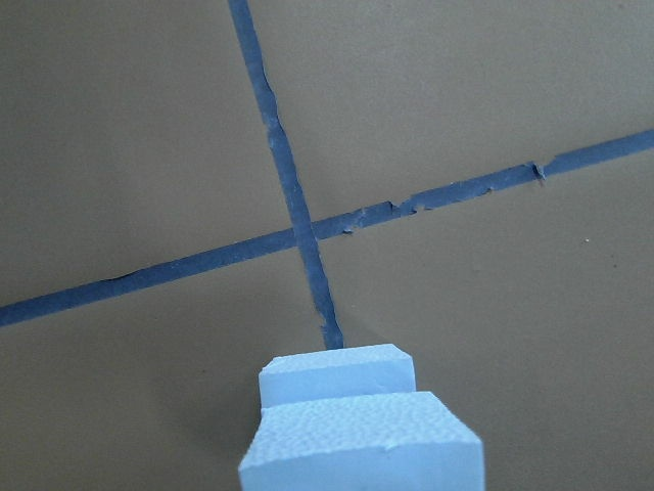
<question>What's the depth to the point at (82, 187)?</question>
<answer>24.1 cm</answer>
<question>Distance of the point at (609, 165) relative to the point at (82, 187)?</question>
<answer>27.0 cm</answer>
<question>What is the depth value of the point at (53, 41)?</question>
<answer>24.8 cm</answer>
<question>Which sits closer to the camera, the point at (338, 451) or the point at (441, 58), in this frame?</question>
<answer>the point at (338, 451)</answer>
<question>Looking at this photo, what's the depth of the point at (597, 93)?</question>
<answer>24.7 cm</answer>
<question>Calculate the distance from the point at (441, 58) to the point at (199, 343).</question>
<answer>19.2 cm</answer>
